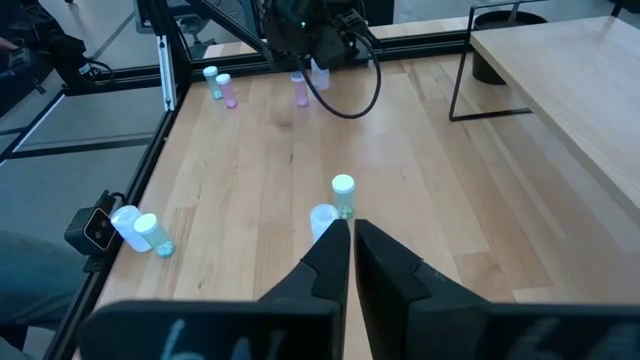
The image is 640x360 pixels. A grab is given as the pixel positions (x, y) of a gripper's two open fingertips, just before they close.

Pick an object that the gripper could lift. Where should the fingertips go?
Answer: [[217, 96], [239, 89]]

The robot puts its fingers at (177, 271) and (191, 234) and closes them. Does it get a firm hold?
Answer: No

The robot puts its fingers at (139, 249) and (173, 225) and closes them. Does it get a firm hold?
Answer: Yes

